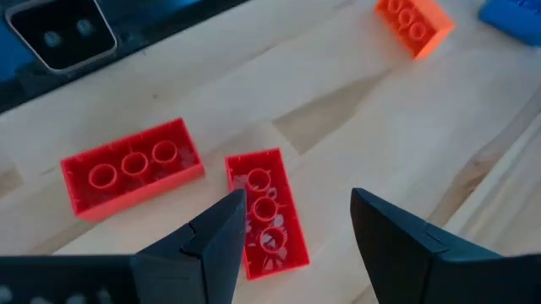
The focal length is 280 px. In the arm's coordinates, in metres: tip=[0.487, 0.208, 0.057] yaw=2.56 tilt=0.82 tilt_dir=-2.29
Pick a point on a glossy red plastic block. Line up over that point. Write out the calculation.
Glossy red plastic block: at (139, 165)
Where the gripper would land: (285, 221)
Gap right in the picture ≈ -0.080 m
Gap up in the picture ≈ 0.027 m
Picture right, in the arm's axes = (cos(yaw), sin(yaw)) = (cos(2.56), sin(2.56)) = (-0.836, 0.549)
Picture up, in the arm's axes = (-sin(yaw), cos(yaw)) = (-0.549, -0.836)
Move = gap right * picture right + gap up * picture up = -0.080 * (-0.836, 0.549) + 0.027 * (-0.549, -0.836) = (0.052, -0.066) m
Target = tip + move = (0.487, 0.208) + (0.052, -0.066) = (0.539, 0.142) m
Distance to move = sqrt(0.052^2 + (-0.066)^2) = 0.084 m
Already lined up (within 0.02 m)? 0.084 >= 0.02, so no
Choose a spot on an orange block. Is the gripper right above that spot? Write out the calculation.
Orange block: at (421, 24)
Where the gripper would land: (285, 221)
Gap right in the picture ≈ 0.110 m
Gap up in the picture ≈ 0.160 m
Picture right, in the arm's axes = (cos(yaw), sin(yaw)) = (cos(2.56), sin(2.56)) = (-0.836, 0.549)
Picture up, in the arm's axes = (-sin(yaw), cos(yaw)) = (-0.549, -0.836)
Move = gap right * picture right + gap up * picture up = 0.110 * (-0.836, 0.549) + 0.160 * (-0.549, -0.836) = (-0.180, -0.073) m
Target = tip + move = (0.487, 0.208) + (-0.180, -0.073) = (0.307, 0.135) m
Distance to move = sqrt((-0.180)^2 + (-0.073)^2) = 0.194 m
Lined up (within 0.02 m)? 0.194 >= 0.02, so no
